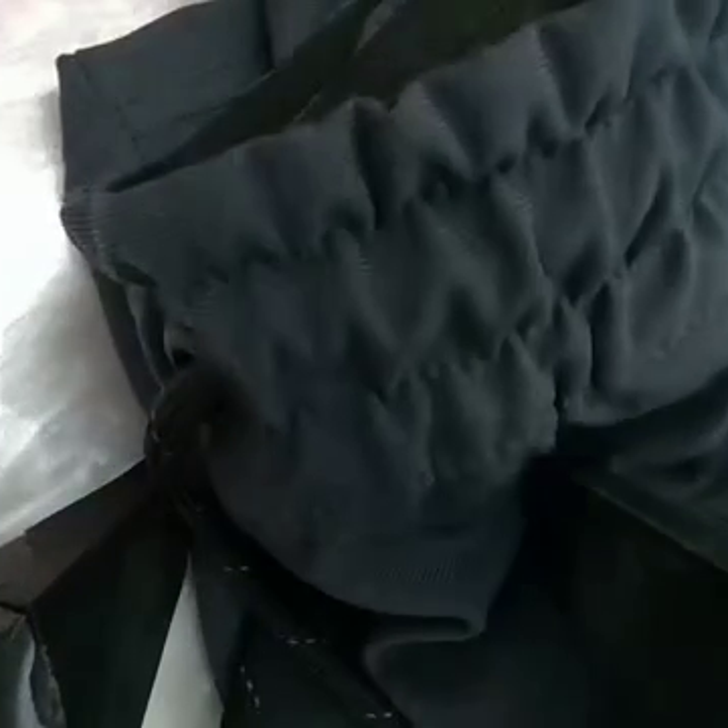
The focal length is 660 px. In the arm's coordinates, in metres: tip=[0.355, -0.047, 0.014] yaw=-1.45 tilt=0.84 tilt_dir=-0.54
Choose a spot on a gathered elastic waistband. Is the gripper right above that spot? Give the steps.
Gathered elastic waistband: pixel (413, 304)
Where the gripper would land: (359, 484)
Offset right in the image ~ -0.012 m (measured in the arm's xy plane; from this camera angle, the point appears right of the landing spot)
Offset up in the image ~ 0.021 m
Image right, in the arm's axes = (cos(yaw), sin(yaw)) = (cos(-1.45), sin(-1.45)) = (0.121, -0.993)
Image up, in the arm's axes = (-sin(yaw), cos(yaw)) = (0.993, 0.121)
Move = offset right * image right + offset up * image up = -0.012 * (0.121, -0.993) + 0.021 * (0.993, 0.121) = (0.019, 0.014) m
Target = tip + move = (0.355, -0.047) + (0.019, 0.014) = (0.374, -0.033) m
Distance to move = sqrt(0.019**2 + 0.014**2) = 0.024 m
Lined up (within 0.02 m)? 0.024 >= 0.02, so no
